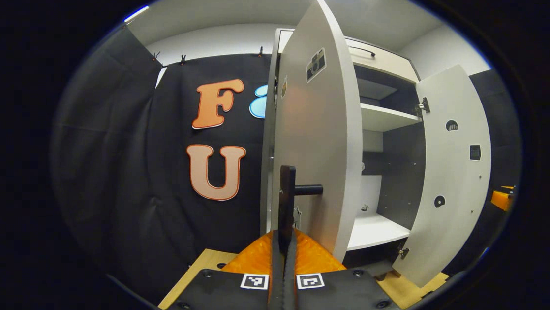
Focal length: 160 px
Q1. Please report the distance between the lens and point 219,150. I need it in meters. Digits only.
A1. 0.257

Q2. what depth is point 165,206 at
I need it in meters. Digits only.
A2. 0.241

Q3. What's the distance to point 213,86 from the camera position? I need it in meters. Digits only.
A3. 0.264

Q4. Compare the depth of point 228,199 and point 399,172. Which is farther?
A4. point 228,199

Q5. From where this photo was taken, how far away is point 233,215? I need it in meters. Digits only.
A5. 0.256

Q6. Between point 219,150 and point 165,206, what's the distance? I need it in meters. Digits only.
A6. 0.175

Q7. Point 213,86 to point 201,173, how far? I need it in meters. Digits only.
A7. 0.190

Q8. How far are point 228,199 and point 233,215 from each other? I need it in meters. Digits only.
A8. 0.035

